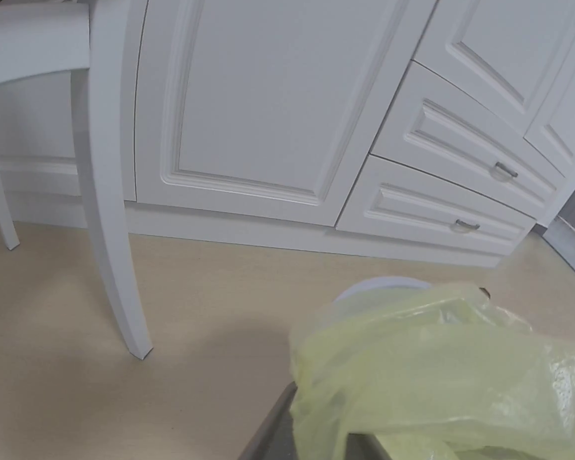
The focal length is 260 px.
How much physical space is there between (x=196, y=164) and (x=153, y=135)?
8.5cm

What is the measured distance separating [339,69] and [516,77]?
16.00 inches

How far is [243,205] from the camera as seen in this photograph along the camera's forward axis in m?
0.498

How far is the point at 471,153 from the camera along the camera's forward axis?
48.3cm

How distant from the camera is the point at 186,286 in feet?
1.449

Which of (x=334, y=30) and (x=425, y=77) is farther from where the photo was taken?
(x=425, y=77)

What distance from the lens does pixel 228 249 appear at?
548 millimetres

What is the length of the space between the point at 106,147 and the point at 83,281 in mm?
348

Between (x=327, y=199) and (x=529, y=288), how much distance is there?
1.060m

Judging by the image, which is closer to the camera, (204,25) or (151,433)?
(151,433)

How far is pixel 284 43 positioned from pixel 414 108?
25.0 centimetres

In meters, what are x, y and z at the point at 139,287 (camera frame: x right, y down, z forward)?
(-0.257, 0.095, 0.412)

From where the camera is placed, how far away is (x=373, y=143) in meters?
0.453

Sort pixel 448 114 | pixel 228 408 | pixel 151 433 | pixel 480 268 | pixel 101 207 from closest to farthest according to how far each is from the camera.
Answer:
1. pixel 101 207
2. pixel 151 433
3. pixel 228 408
4. pixel 448 114
5. pixel 480 268

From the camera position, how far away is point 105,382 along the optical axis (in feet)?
0.887

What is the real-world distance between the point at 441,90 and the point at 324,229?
1.211 ft

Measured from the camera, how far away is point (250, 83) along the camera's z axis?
36.4cm

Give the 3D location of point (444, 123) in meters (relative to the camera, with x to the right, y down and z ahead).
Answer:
(0.302, -0.215, 0.435)

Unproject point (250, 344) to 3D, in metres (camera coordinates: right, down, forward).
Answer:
(-0.061, 0.179, 0.385)

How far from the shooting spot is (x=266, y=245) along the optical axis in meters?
0.582

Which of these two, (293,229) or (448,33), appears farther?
(293,229)

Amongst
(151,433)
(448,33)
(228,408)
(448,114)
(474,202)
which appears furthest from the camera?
(474,202)

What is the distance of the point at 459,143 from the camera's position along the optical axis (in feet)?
1.523
